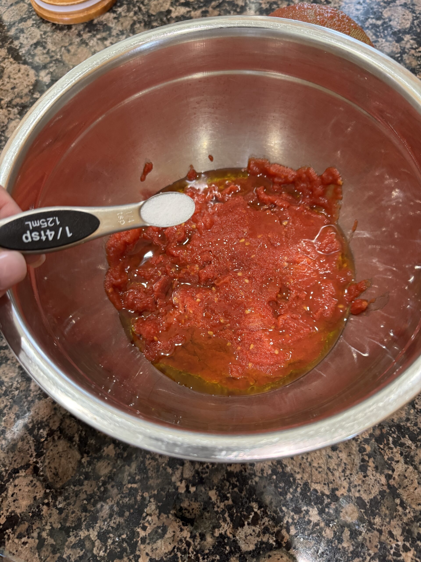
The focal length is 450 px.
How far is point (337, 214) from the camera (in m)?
0.353
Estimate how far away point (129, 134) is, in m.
0.332
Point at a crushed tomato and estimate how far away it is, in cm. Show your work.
Location: (239, 277)
Edge pixels: (132, 329), (338, 230)
Size in the image = sqrt((338 - 132)^2 + (329 - 230)^2) = 229 px
Physical size ≈ 17.0 cm
Distance from the camera = focal length * physical size / size in the image = 450 * 17.0 / 229 = 33.4 cm
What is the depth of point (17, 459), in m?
0.272
